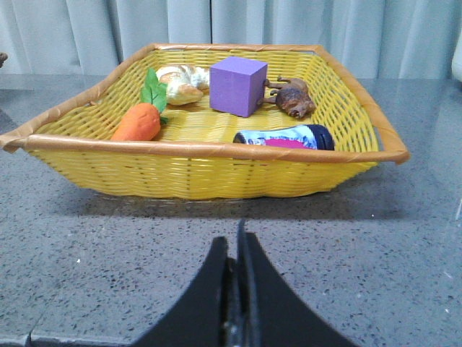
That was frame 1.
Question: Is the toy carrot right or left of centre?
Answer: left

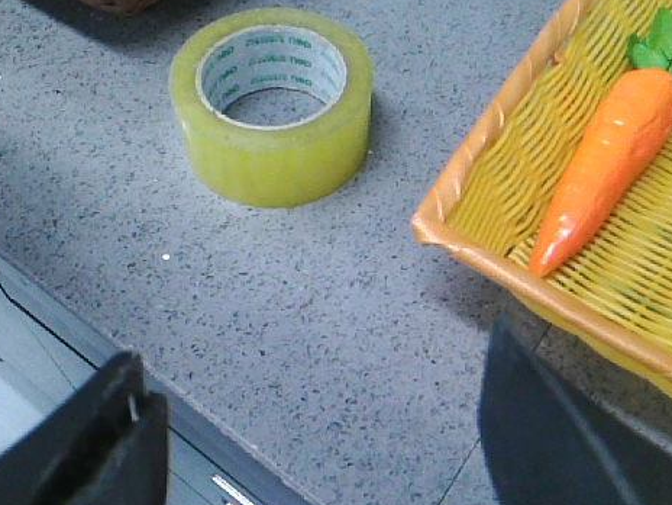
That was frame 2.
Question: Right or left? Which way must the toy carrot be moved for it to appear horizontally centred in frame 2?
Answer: left

